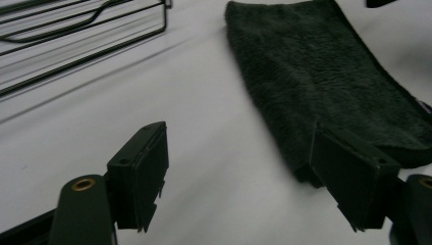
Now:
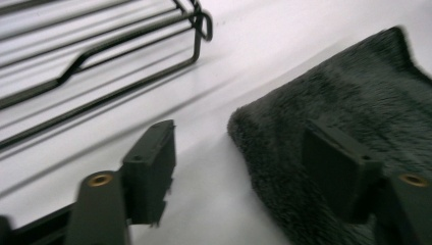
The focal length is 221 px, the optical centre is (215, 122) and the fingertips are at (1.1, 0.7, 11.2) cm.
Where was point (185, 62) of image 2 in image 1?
[158, 30]
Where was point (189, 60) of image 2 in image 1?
[160, 29]
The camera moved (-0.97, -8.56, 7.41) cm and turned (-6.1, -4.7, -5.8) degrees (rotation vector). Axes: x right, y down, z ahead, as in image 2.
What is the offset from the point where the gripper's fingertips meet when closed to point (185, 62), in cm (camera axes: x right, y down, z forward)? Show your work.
Match in image 1: (158, 30)
Lens distortion: small
Corrected for the turn = (158, 30) rotated by (6.1, 4.7, 5.8) degrees = (186, -2)
Shift in y = -2 - 62 = -64 px
Pixels from centre = -2 - 122 = -124 px
Depth = (focal length * move down - pixels from centre * move ahead) / shift = (221 * (-8.56) - (-124) * 7.41) / (-64) = (-1891.76 - (-918.84)) / (-64) = -972.92 / (-64) = 15.2 cm
Right of the camera = (x - centre x) * depth / focal length = (185 - 215) * 15.2 / 221 = -2.1 cm
Down from the camera = (y - centre y) * depth / focal length = (62 - 122) * 15.2 / 221 = -4.1 cm
Offset = (right, down, depth) - fingertips = (-2.1, -4.1, 15.2) - (1.1, 0.7, 11.2) = (-3.2, -4.8, 4.0) cm
Between the fingers? no
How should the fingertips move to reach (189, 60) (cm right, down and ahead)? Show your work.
Match in image 1: (160, 29)
Lens distortion: small
Corrected for the turn = (160, 29) rotated by (6.1, 4.7, 5.8) degrees = (188, -3)
Shift in y = -3 - 60 = -63 px
Pixels from centre = -3 - 122 = -125 px
Depth = (focal length * move down - pixels from centre * move ahead) / shift = (221 * (-8.56) - (-125) * 7.41) / (-63) = (-1891.76 - (-926.25)) / (-63) = -965.51 / (-63) = 15.3 cm
Right of the camera = (x - centre x) * depth / focal length = (189 - 215) * 15.3 / 221 = -1.8 cm
Down from the camera = (y - centre y) * depth / focal length = (60 - 122) * 15.3 / 221 = -4.3 cm
Offset = (right, down, depth) - fingertips = (-1.8, -4.3, 15.3) - (1.1, 0.7, 11.2) = (-2.9, -5.0, 4.1) cm
Between the fingers? no
